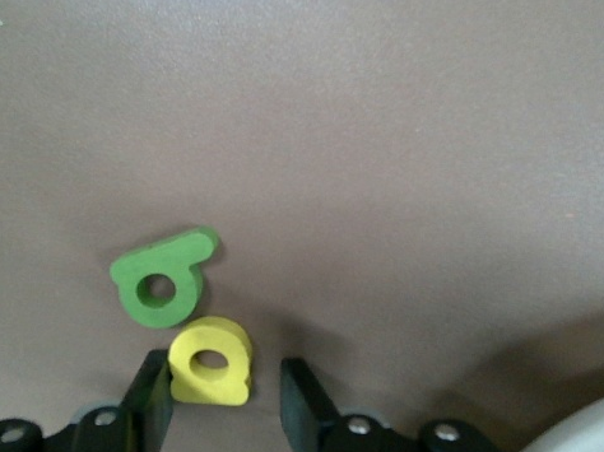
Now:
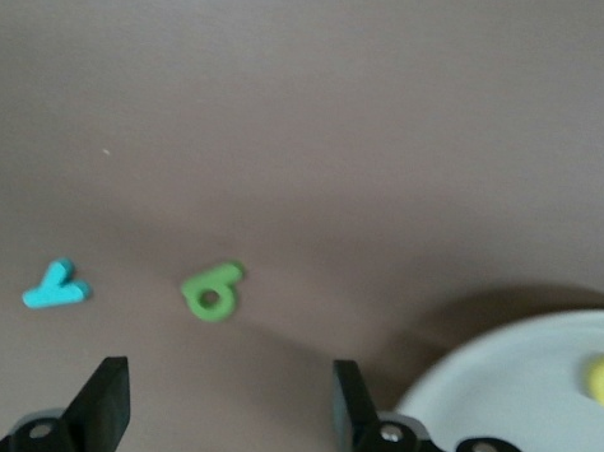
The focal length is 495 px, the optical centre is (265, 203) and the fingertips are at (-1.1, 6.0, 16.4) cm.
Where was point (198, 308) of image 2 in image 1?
[135, 305]
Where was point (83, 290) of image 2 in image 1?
out of view
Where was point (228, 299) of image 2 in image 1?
[188, 292]
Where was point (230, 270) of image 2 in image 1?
[196, 242]
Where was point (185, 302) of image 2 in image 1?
[115, 293]
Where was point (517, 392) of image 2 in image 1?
out of view
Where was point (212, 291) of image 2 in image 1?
[162, 277]
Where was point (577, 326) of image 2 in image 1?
out of view
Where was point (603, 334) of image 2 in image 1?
out of view
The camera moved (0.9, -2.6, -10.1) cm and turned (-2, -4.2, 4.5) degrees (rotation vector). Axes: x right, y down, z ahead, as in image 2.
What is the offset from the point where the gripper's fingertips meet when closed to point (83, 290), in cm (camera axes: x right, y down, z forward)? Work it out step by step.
Match in image 1: out of view, so can't triangulate
Estimated depth: about 26.1 cm
Right of the camera: about -9.7 cm
Down from the camera: about 4.7 cm
From the fingertips = (right, down, depth) - fingertips = (-9.7, 4.7, 26.1) - (-1.1, 6.0, 16.4) = (-8.6, -1.3, 9.7) cm
Between the fingers? no
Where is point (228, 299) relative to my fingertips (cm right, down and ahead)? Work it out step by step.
Match in image 1: (188, 292)
Lens distortion: small
With the camera's turn undone = (188, 292) rotated by (2, 4.2, -4.5) degrees = (232, 278)
Disparity in y = 278 - 299 = -21 px
Pixels from centre = 278 - 203 = 75 px
Depth = (focal length * move down - pixels from centre * move ahead) / disparity = (495 * (-2.6) - 75 * (-10.1)) / (-21) = (-1287 - (-757.5)) / (-21) = -529.5 / (-21) = 25.2 cm
Right of the camera = (x - centre x) * depth / focal length = (228 - 265) * 25.2 / 495 = -1.9 cm
Down from the camera = (y - centre y) * depth / focal length = (299 - 203) * 25.2 / 495 = 4.9 cm
From the fingertips = (right, down, depth) - fingertips = (-1.9, 4.9, 25.2) - (-1.1, 6.0, 16.4) = (-0.8, -1.1, 8.8) cm
Between the fingers? no
